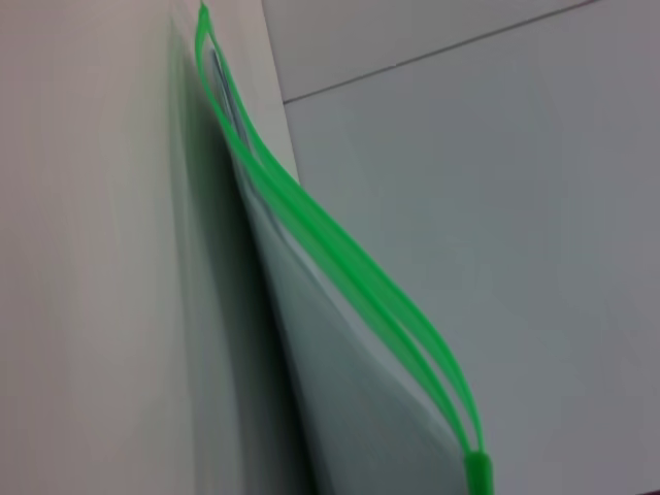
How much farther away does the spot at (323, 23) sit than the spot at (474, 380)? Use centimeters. 16.4
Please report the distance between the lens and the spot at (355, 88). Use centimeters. 56.6
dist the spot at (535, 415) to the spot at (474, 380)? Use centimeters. 4.5
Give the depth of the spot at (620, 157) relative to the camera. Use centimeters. 48.9
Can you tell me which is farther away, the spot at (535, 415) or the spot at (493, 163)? spot at (493, 163)
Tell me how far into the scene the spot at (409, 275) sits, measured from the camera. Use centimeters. 48.0
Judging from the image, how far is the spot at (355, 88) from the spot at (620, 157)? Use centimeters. 23.0
